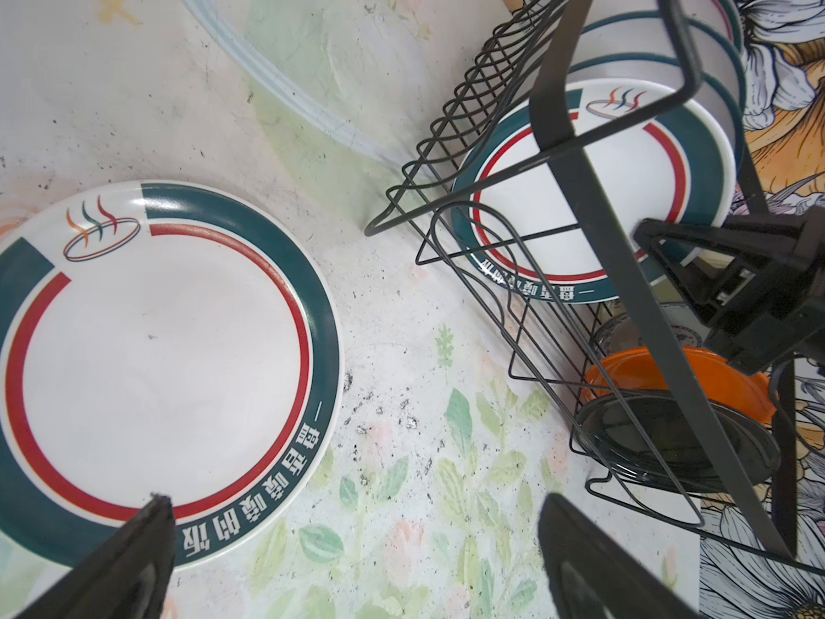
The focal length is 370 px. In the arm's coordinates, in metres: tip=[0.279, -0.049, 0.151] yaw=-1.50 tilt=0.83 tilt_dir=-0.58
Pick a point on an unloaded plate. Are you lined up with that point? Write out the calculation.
Unloaded plate: pixel (142, 366)
Spot straight below the gripper: (219, 442)
Error right in the picture ~ -0.040 m
Error up in the picture ~ 0.040 m
Picture right, in the arm's axes = (cos(yaw), sin(yaw)) = (cos(-1.50), sin(-1.50)) = (0.071, -0.997)
Picture up, in the arm's axes = (-sin(yaw), cos(yaw)) = (0.997, 0.071)
Move = error right * picture right + error up * picture up = -0.040 * (0.071, -0.997) + 0.040 * (0.997, 0.071) = (0.037, 0.043) m
Target = tip + move = (0.279, -0.049) + (0.037, 0.043) = (0.316, -0.006) m
Distance to move = sqrt(0.037**2 + 0.043**2) = 0.057 m
Lined up (within 0.02 m)? 0.057 >= 0.02, so no
